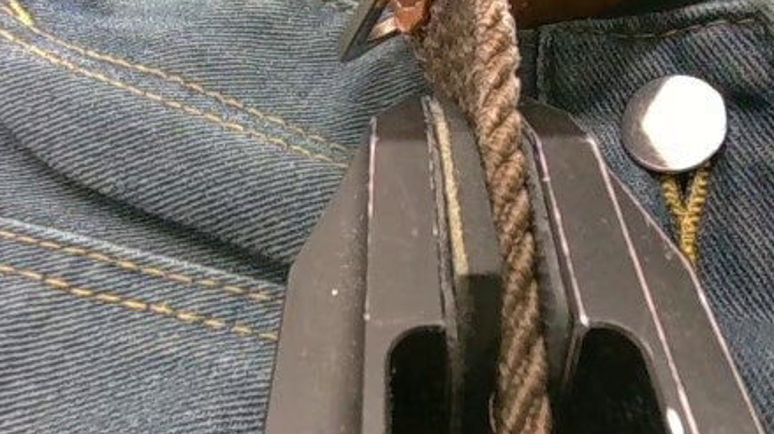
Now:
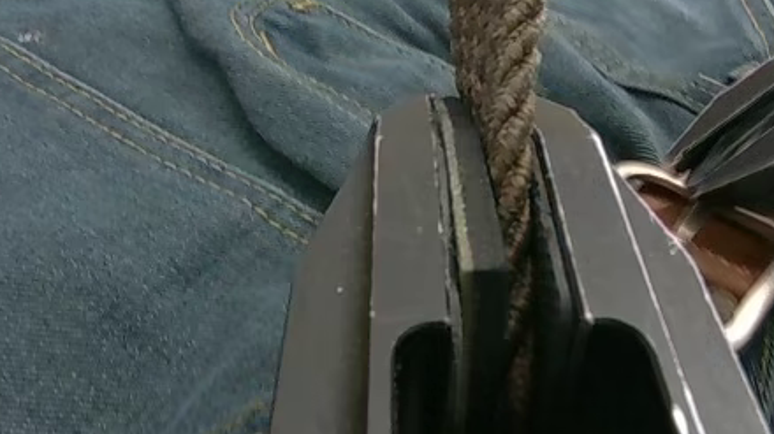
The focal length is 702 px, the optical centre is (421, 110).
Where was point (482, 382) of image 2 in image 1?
on the gripper
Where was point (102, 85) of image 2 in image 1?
out of view
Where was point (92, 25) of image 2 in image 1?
out of view
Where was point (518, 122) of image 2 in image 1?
moved
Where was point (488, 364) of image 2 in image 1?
on the gripper
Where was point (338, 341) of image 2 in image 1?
on the gripper
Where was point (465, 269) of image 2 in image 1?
on the gripper
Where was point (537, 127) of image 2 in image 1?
on the gripper
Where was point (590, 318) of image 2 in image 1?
on the gripper
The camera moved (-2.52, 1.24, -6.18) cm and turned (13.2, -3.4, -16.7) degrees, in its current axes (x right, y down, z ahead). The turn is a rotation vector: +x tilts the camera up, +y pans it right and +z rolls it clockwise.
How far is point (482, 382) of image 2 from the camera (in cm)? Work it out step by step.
Same point in image 1: it moves with the camera, so can't triangulate
Depth by eye ≈ 6.4 cm
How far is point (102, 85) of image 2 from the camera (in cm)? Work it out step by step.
Same point in image 1: out of view, so can't triangulate
Depth by eye ≈ 20.5 cm
